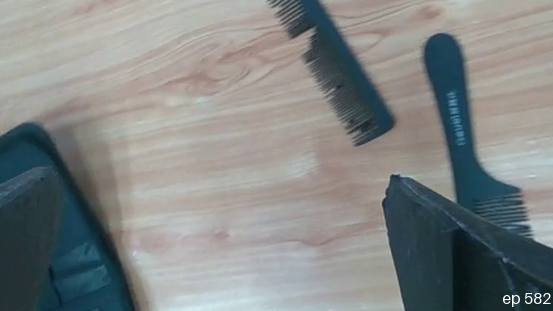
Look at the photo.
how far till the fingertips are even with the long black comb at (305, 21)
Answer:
186 mm
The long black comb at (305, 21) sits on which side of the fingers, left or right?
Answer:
right
